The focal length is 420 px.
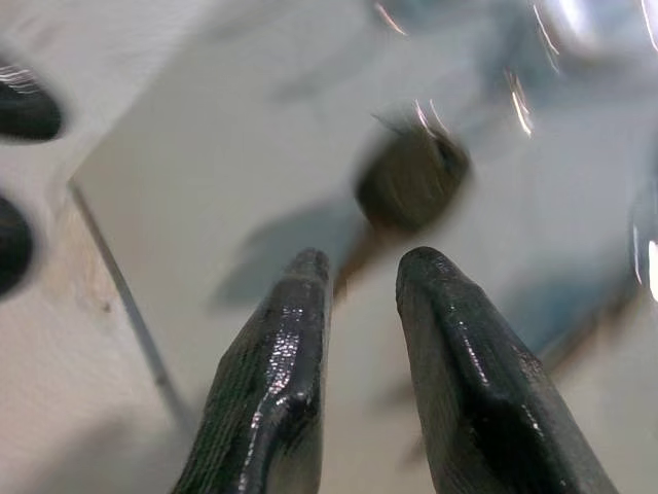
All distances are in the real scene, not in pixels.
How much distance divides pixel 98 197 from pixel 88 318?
63 mm

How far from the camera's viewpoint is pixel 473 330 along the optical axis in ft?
0.216

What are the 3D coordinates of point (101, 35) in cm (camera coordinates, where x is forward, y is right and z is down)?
(25.3, -14.1, -12.8)

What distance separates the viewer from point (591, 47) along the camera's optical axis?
121 millimetres

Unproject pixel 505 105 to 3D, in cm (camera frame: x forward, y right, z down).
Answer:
(12.6, 5.4, -4.2)

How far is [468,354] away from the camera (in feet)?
0.206

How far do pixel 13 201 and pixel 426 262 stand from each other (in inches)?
10.79

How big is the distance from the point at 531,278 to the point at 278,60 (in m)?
0.133

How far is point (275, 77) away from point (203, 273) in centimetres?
8.7

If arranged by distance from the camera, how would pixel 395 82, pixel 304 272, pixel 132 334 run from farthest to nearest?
pixel 132 334, pixel 395 82, pixel 304 272

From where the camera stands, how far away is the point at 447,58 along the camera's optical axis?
0.455 ft

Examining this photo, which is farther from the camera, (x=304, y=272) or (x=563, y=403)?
(x=304, y=272)

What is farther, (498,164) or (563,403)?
(498,164)

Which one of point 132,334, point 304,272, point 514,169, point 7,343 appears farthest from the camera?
point 7,343

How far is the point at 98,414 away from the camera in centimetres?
18.3

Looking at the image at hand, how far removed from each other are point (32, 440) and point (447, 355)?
0.225 m

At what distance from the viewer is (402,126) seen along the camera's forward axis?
0.456 feet

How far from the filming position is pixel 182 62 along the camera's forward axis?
0.678ft

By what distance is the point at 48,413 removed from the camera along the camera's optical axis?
7.81 inches

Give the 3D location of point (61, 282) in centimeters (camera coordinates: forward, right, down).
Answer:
(21.5, -14.1, 2.1)

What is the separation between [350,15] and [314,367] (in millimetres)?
148

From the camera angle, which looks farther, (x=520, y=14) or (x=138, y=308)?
(x=138, y=308)

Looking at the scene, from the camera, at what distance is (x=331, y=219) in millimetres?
142
